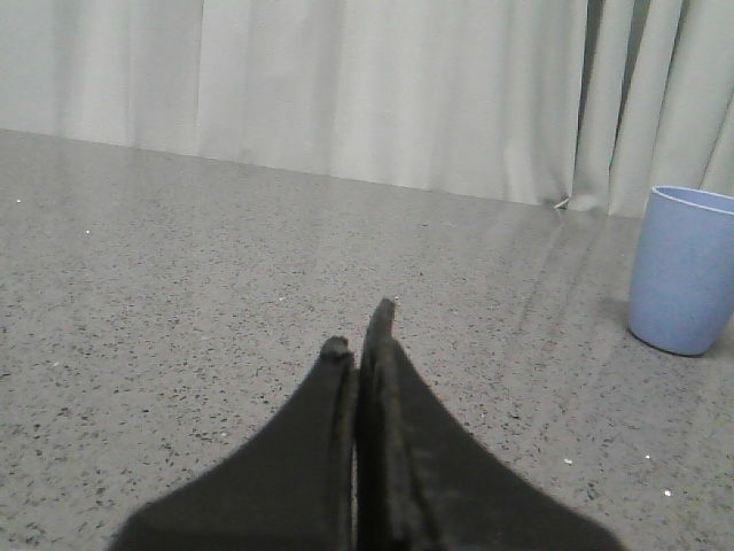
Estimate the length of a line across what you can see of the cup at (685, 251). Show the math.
True size ≈ 12.1 cm
Edge pixels: (676, 354), (691, 189)
Size in the image = √((691 − 676)² + (354 − 189)²) = 166 px
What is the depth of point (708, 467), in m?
0.28
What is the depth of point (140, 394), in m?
0.27
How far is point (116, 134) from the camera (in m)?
0.77
